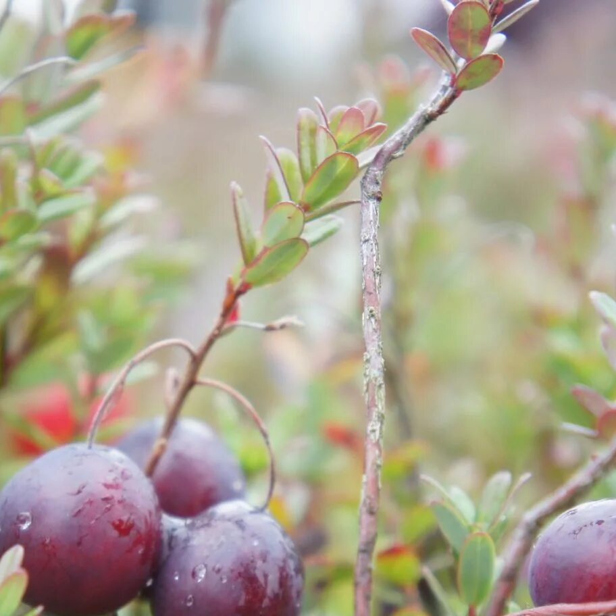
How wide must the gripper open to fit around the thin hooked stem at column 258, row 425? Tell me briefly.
Around 0.1 cm across.

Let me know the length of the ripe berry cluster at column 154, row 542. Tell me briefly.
3.1 cm or so.

